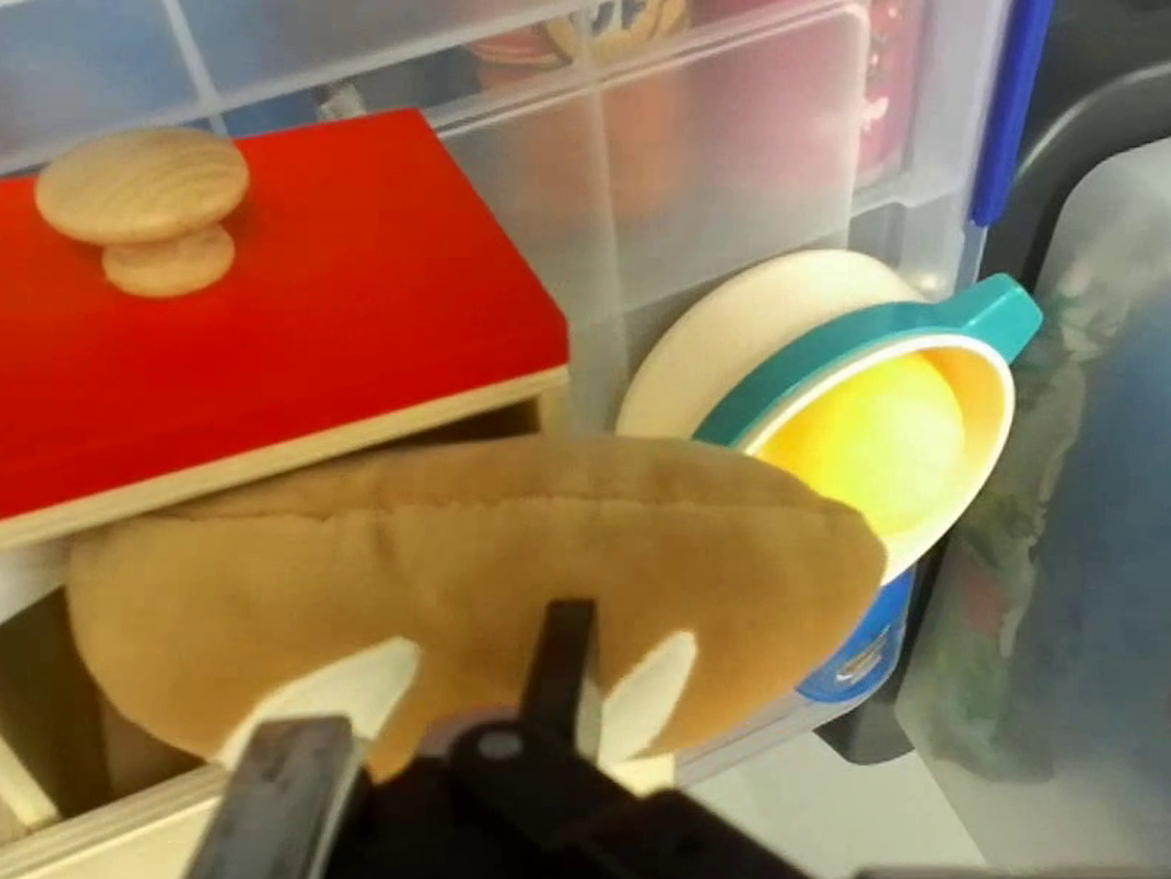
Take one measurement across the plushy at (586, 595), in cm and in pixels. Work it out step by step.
Physical size ≈ 12.9 cm
Endpoints: (74, 637), (882, 572)
Apparent size = √((882 - 74)² + (637 - 572)²) = 811 px
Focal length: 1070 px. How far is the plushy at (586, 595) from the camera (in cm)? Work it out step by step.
Depth = focal length × physical size / apparent size = 1070 × 12.9 / 811 = 17.0 cm
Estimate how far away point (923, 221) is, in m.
0.360
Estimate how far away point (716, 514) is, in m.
0.166
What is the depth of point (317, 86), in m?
0.233
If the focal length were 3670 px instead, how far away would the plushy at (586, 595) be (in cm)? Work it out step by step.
Depth = focal length × physical size / apparent size = 3670 × 12.9 / 811 = 58.4 cm
